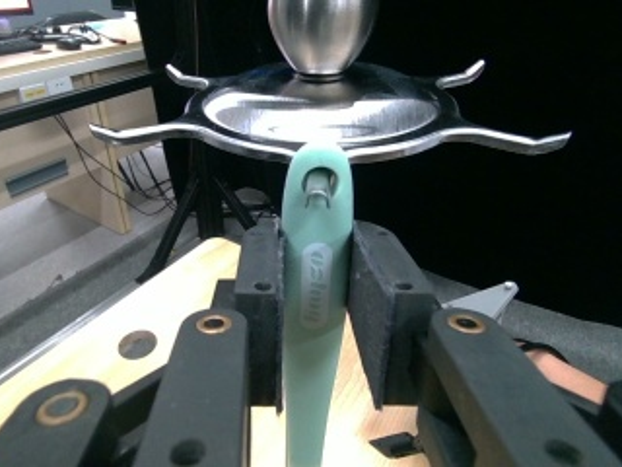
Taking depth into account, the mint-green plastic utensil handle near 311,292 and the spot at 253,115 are 0.05 m apart.
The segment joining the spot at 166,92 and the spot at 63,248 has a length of 0.82 m.
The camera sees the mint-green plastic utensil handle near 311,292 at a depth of 0.12 m.
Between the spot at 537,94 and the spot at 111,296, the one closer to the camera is the spot at 537,94.
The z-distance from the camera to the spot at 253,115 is 0.11 m.
